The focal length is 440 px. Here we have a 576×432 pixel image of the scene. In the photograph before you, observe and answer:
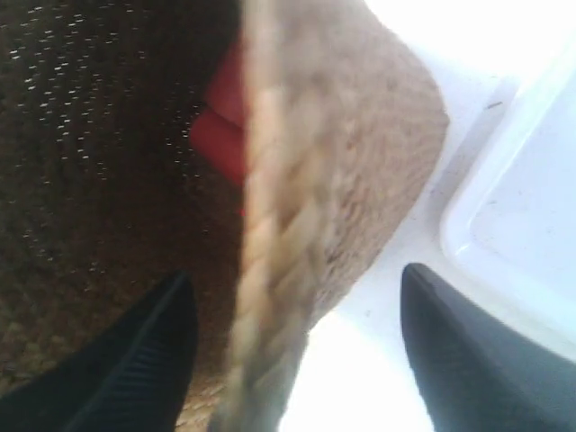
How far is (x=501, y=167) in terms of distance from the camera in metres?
0.27

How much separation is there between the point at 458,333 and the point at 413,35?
9.47 inches

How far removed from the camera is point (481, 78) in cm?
26.8

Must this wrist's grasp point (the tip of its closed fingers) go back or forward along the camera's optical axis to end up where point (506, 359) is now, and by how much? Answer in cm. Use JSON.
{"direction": "back", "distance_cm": 4.3}

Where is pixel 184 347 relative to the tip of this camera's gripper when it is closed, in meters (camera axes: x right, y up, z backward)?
(-0.025, -0.005, 0.011)

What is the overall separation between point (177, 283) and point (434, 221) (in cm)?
21.5

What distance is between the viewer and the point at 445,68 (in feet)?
0.91

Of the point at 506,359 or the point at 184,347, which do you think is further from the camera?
the point at 184,347

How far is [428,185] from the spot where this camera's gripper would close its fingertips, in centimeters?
19.4

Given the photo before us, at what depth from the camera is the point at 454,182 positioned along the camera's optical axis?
0.28 meters

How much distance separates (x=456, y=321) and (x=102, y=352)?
68 millimetres

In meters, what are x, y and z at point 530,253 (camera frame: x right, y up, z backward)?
(0.144, -0.033, -0.264)

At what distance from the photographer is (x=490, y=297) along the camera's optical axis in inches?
10.81

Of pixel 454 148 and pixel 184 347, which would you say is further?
pixel 454 148

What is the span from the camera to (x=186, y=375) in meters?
0.11

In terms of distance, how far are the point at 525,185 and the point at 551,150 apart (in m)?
0.02

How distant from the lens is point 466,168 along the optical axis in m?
0.28

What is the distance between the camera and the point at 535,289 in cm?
26.4

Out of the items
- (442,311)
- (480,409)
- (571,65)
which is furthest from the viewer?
(571,65)

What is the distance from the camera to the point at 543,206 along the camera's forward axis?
0.26 metres

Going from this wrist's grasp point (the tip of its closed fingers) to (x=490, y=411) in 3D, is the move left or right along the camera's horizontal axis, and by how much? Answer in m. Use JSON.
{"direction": "right", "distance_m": 0.030}

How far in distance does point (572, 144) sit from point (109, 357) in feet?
0.86

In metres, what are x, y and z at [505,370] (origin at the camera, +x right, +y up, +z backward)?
(0.036, -0.029, -0.074)

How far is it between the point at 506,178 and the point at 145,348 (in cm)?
24.4

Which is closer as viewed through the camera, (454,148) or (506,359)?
(506,359)

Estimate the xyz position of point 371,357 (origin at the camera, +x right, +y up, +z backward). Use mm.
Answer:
(59, -112, -310)

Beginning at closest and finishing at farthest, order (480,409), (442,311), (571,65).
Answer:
(480,409) → (442,311) → (571,65)
